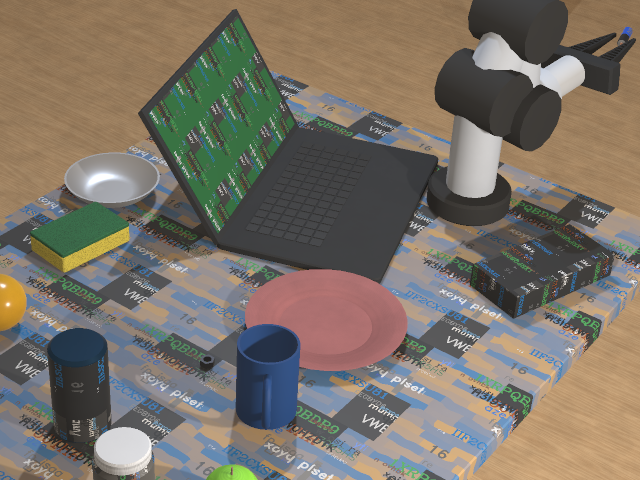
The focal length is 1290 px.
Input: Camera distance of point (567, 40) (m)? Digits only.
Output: 4.05
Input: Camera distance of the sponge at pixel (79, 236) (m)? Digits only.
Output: 1.75
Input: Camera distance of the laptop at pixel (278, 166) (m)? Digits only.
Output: 1.97
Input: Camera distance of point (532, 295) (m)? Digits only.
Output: 1.70
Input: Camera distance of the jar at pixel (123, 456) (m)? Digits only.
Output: 1.29
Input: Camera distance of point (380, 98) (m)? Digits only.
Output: 3.67
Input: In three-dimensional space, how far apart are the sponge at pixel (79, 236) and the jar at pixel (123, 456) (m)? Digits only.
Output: 0.53
